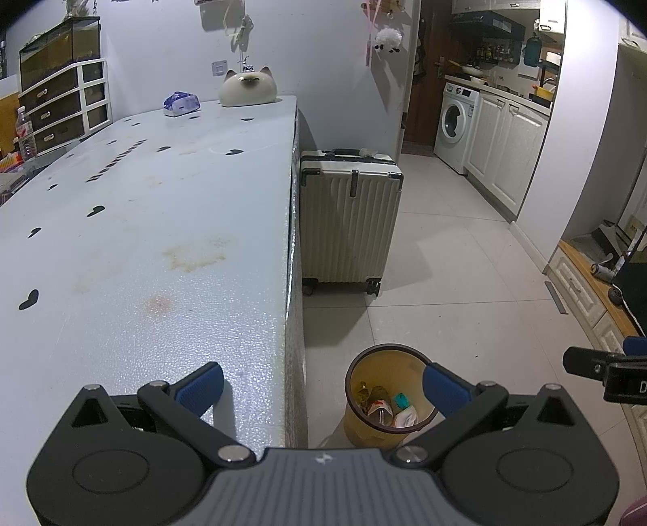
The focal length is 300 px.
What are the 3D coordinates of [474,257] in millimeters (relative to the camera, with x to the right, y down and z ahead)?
(847, -216, 1528)

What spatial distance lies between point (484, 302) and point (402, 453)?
142.1 centimetres

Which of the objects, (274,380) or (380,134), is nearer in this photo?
(274,380)

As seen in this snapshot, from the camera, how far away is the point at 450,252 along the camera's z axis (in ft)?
5.060

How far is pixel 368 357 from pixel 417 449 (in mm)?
732

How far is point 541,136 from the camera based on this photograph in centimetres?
130.2

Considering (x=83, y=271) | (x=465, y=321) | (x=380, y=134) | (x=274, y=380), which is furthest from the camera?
(x=465, y=321)

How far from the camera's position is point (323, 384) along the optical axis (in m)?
0.973

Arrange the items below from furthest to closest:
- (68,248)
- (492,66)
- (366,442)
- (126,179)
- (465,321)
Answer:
1. (492,66)
2. (465,321)
3. (366,442)
4. (126,179)
5. (68,248)

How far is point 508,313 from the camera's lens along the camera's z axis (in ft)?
4.026

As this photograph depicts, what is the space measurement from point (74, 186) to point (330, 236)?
0.848m

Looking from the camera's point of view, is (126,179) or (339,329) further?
(339,329)

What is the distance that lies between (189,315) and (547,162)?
78.78 inches

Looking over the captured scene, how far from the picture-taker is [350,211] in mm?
1004

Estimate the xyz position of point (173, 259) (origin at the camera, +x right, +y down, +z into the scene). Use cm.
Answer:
(-12.3, -3.0, 22.5)

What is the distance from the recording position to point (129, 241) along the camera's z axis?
0.243 m

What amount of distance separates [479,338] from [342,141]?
957 millimetres

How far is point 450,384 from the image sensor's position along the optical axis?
11.0 centimetres

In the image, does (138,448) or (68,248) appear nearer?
(138,448)

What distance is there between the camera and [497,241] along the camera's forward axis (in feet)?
5.465

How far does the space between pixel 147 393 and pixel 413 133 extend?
11.383ft

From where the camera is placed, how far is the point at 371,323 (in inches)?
46.11

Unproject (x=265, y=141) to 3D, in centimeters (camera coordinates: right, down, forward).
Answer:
(-9.6, -26.1, 45.7)
